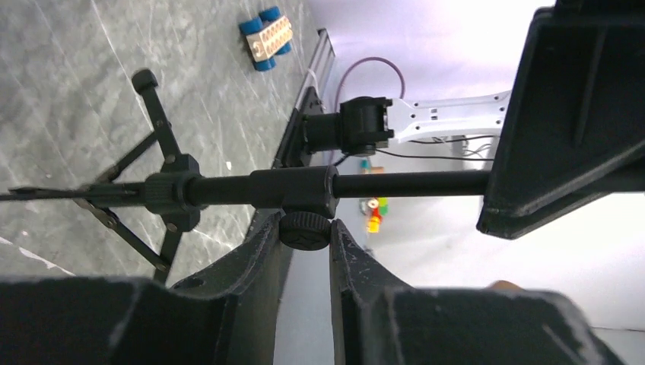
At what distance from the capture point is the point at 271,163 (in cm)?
46.5

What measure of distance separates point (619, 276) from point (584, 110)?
1744mm

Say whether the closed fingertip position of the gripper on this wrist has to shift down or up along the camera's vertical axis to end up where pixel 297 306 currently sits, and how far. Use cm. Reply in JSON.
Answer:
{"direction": "down", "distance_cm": 17.2}

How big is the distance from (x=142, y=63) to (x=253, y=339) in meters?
0.273

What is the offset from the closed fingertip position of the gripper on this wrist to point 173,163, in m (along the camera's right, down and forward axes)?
(-0.073, -0.029, 0.026)

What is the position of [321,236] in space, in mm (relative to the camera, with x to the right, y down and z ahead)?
(0, 21, 134)

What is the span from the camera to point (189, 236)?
1.025 feet

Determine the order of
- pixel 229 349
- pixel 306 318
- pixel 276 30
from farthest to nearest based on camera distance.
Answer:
pixel 306 318 → pixel 276 30 → pixel 229 349

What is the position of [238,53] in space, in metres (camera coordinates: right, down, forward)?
(-0.103, -0.162, 0.405)

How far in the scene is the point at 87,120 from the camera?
227 millimetres

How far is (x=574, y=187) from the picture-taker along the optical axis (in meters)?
0.111

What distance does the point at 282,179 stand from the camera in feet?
0.484

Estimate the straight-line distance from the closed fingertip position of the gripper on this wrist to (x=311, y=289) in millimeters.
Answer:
448

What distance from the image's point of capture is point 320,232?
0.133 metres

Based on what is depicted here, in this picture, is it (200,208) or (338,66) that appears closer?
(200,208)

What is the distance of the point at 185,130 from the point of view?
1.036 ft

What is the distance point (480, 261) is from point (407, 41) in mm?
1218

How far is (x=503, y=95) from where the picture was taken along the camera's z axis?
0.457 m

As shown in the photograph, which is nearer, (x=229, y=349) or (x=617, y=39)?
(x=229, y=349)

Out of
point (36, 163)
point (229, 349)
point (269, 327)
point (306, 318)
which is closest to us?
point (229, 349)

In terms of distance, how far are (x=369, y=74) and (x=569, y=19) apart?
683 millimetres

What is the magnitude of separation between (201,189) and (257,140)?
28.2cm

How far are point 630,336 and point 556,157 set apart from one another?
209.7 centimetres

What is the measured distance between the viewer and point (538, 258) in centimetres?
141.7

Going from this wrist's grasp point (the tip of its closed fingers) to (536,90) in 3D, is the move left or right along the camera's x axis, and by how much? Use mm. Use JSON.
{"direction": "right", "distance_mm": 89}

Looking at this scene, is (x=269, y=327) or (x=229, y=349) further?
(x=269, y=327)

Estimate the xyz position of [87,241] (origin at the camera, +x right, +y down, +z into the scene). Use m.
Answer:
(-0.161, 0.039, 0.224)
